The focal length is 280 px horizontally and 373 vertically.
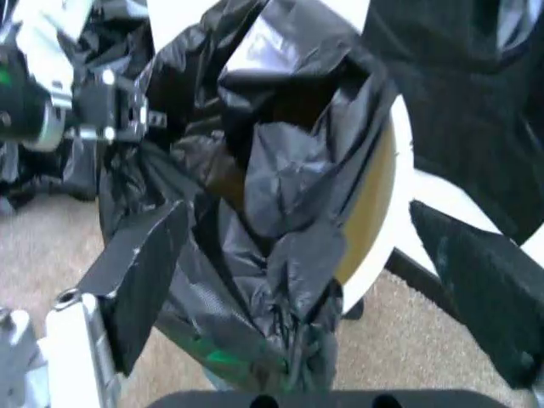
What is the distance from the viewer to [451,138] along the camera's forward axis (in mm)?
405

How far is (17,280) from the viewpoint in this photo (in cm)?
56.7

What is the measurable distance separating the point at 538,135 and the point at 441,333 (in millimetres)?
340

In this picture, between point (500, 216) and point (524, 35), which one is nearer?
point (524, 35)

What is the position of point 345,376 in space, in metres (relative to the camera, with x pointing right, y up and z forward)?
(0.142, -0.229, 0.498)

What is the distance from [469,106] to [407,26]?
4.61 inches

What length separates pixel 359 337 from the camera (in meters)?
0.540

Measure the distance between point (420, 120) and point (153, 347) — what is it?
530 mm

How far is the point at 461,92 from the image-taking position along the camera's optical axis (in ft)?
1.184

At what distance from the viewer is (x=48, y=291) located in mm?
556

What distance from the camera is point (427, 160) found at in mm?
451

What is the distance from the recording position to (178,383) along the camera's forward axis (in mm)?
468

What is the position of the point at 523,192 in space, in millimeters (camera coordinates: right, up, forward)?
(343, 15, 364)

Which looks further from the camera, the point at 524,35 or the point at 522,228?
the point at 522,228

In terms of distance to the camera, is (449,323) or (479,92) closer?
(479,92)

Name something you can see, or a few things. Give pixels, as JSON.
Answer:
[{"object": "garbage bag", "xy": [280, 187]}]

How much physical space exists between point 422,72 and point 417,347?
1.272 feet

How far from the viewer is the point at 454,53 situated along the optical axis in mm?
343
